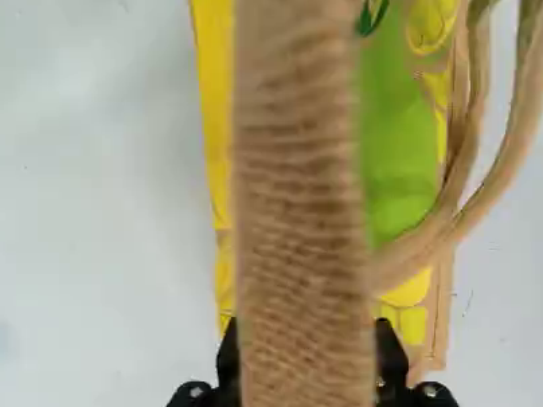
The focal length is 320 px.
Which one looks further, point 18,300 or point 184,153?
point 18,300

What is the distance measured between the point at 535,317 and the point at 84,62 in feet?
1.694

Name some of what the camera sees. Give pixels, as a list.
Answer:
- blurred bag handle [303,188]

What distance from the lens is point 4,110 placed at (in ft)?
1.178

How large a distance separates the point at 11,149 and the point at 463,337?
503mm

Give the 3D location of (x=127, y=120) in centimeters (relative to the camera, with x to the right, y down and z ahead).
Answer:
(-13.7, -7.7, 34.2)

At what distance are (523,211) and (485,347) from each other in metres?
0.147

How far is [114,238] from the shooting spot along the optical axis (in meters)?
0.351

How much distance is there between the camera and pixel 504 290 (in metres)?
0.298

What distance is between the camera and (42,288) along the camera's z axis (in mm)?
366

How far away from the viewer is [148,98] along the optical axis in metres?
0.338

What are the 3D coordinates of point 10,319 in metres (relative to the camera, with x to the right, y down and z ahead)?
(-0.292, 0.131, 0.374)

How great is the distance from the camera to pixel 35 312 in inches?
14.52

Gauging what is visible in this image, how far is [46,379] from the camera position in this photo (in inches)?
14.67

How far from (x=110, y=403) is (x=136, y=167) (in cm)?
27.3

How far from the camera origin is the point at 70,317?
36.3 cm

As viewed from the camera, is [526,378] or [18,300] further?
[18,300]
